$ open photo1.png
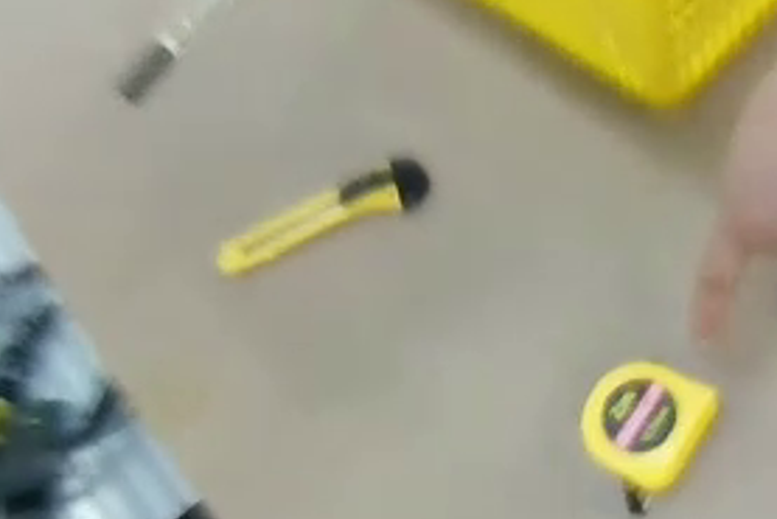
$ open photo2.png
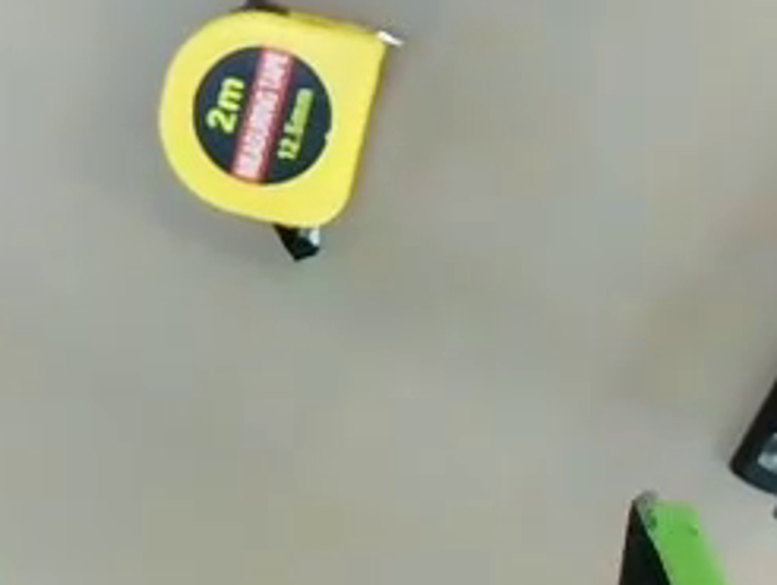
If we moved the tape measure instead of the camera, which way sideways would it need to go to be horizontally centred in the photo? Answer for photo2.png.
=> Right.
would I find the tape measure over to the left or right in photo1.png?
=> Right.
